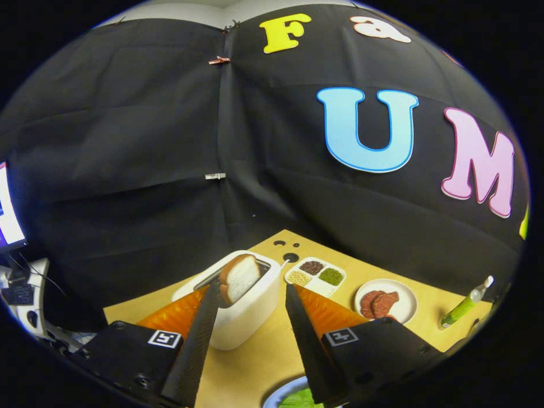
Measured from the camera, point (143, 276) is 68.3 centimetres away.
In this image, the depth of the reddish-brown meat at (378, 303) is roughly 37.0 centimetres.
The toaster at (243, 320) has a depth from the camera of 26.1 centimetres.
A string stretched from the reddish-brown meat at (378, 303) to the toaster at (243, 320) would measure 35.0 centimetres.
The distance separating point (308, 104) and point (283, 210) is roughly 51.9 centimetres.
